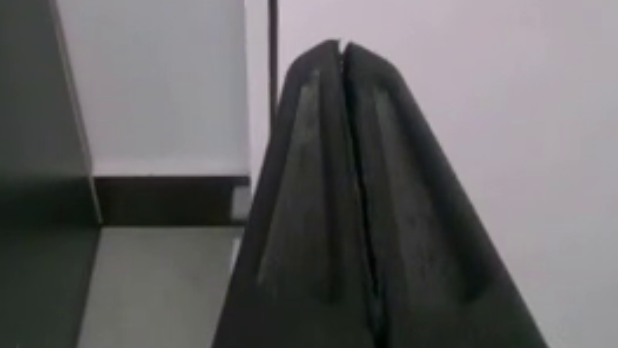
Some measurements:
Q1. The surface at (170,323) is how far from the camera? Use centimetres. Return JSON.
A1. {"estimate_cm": 70.5}

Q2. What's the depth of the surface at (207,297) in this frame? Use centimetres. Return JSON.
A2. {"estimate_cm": 72.8}

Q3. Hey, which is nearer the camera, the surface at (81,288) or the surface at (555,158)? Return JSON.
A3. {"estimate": "surface at (555,158)"}

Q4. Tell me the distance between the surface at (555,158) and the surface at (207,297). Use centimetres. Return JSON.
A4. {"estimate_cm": 43.7}

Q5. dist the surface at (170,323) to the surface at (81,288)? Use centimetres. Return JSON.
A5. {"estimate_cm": 8.7}

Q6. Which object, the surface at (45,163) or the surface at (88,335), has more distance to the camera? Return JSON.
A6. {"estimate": "surface at (88,335)"}

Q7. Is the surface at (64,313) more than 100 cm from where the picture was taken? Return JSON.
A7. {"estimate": false}

